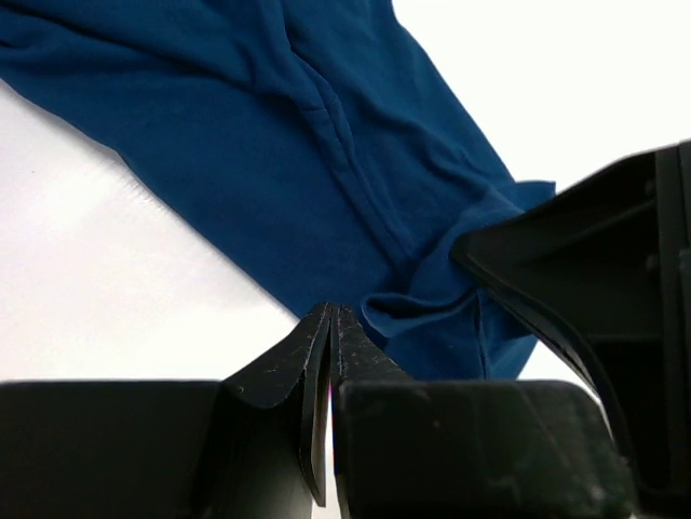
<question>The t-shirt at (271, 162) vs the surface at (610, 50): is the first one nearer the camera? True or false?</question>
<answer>true</answer>
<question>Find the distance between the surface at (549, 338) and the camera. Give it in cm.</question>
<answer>12.6 centimetres</answer>
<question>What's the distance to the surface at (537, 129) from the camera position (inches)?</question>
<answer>12.1 inches</answer>
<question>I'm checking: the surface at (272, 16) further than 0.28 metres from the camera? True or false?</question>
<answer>false</answer>
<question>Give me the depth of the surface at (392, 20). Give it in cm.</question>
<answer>24.8 centimetres</answer>
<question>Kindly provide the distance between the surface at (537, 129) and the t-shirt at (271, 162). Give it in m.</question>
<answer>0.200 metres</answer>
